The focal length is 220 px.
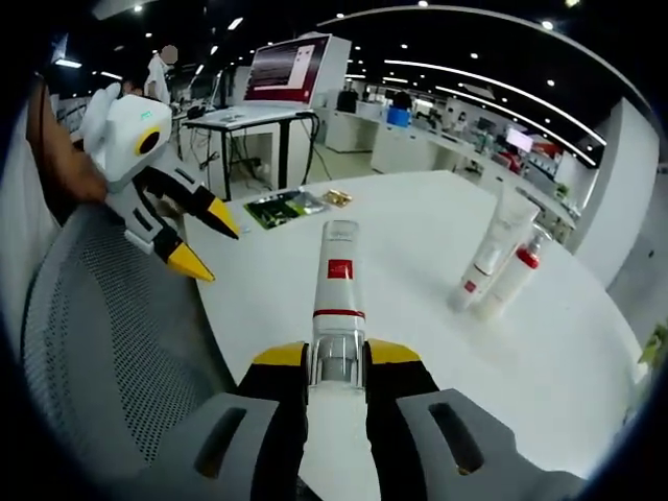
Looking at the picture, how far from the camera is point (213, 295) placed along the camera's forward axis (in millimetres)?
251

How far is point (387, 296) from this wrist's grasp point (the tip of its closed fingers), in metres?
0.183

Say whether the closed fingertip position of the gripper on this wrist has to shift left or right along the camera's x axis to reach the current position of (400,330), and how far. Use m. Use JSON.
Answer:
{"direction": "right", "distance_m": 0.070}

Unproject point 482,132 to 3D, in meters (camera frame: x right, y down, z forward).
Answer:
(3.644, -2.853, 4.041)

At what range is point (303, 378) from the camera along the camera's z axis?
0.077 metres

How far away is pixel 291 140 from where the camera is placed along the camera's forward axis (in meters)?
1.829

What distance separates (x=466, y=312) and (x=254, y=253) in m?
0.344

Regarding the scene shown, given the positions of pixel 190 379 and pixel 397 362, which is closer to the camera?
pixel 397 362

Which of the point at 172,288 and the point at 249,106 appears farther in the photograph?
the point at 249,106

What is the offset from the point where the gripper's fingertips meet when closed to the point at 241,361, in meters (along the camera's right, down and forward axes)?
(-0.110, 0.065, 0.067)

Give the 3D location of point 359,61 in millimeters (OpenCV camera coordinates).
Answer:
(599, -4706, 4102)

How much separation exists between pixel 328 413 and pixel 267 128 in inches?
77.30

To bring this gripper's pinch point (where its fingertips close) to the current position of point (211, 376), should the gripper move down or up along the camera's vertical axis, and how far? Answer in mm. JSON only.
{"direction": "down", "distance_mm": 77}

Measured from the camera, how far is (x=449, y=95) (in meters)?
4.205

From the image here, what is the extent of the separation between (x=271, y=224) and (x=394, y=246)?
22.6 centimetres

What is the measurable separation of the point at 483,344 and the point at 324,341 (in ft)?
0.909

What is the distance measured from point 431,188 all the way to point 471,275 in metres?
0.549

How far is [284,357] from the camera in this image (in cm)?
9.1

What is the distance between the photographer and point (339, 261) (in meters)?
0.142

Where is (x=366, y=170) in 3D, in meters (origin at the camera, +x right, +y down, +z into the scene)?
(0.441, -1.085, 2.999)

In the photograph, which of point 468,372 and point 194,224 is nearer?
point 468,372

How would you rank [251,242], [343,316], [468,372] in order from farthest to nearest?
[251,242] > [468,372] > [343,316]

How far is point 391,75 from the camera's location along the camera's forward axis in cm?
443.5

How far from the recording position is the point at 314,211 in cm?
44.4

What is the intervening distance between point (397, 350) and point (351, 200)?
449 mm

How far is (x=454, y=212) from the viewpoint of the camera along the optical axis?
0.588 metres

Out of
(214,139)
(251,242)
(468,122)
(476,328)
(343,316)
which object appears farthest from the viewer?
(468,122)
